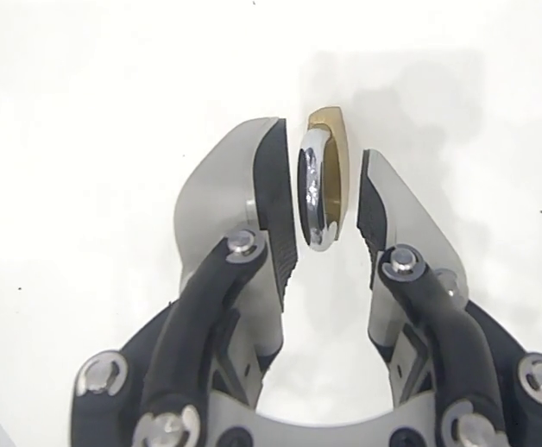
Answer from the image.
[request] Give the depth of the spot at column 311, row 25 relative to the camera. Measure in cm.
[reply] 15.4 cm
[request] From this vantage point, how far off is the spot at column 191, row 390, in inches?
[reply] 2.8 in
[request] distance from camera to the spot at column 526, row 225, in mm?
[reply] 157 mm
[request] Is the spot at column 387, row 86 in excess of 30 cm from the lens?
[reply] No
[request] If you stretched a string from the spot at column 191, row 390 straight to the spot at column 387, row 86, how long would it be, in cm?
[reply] 12.9 cm
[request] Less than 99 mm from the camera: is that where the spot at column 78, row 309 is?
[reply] No
